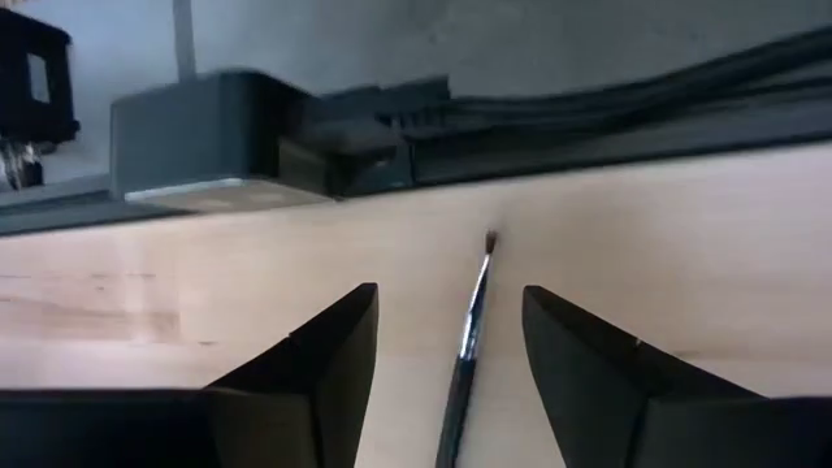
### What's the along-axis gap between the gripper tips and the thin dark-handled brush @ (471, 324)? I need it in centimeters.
1.7 cm more.

